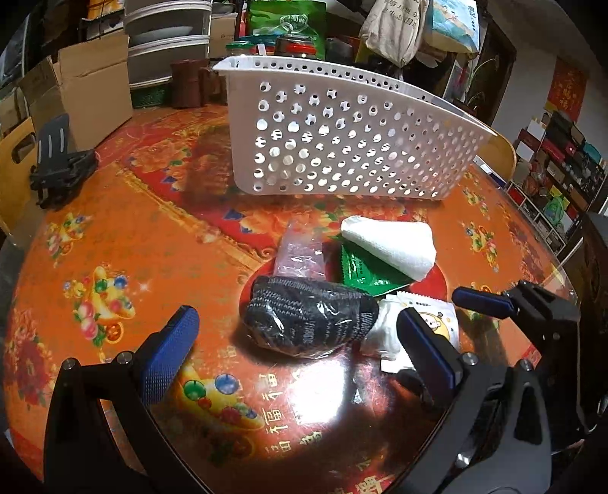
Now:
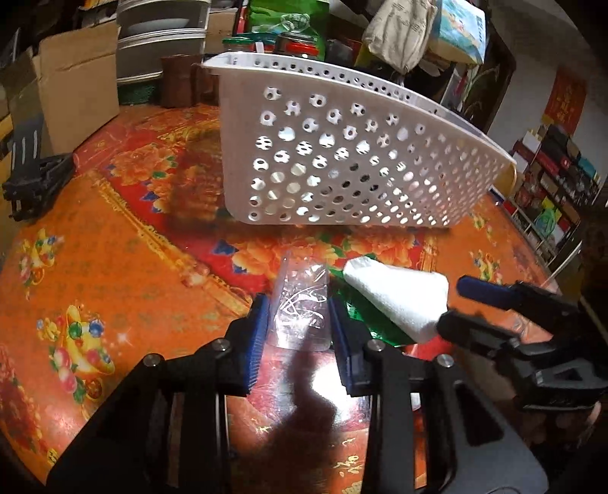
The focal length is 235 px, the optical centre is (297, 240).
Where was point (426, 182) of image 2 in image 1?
[405, 153]
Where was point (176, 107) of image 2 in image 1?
[187, 108]
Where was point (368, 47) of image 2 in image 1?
[365, 43]
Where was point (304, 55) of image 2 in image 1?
[303, 55]
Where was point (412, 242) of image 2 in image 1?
[402, 211]
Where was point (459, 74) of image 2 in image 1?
[460, 66]
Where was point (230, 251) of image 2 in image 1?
[238, 217]
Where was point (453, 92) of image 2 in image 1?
[456, 84]
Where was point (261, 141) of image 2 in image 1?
[260, 123]
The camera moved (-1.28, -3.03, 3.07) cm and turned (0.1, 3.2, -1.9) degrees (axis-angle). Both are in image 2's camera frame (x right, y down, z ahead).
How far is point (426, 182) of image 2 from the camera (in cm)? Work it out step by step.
Same point in image 1: (405, 153)
Lens distortion: too large to triangulate
Depth by eye ≈ 16.3 cm
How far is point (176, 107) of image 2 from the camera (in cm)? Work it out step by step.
Same point in image 1: (187, 108)
Lens distortion: too large to triangulate
Depth by eye ≈ 35.8 cm
